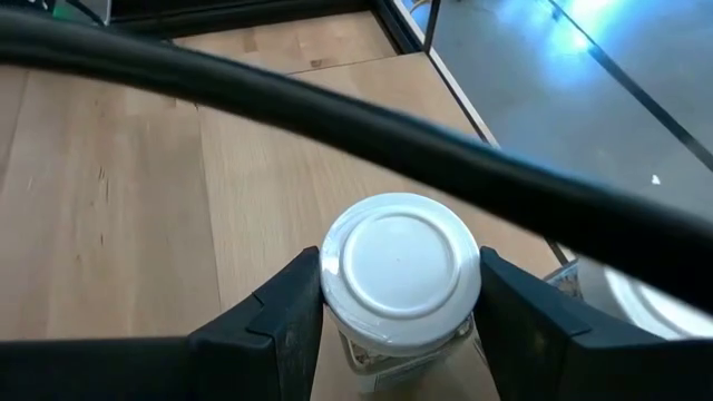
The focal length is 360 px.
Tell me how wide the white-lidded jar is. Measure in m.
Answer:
0.041
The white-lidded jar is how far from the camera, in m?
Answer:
0.092
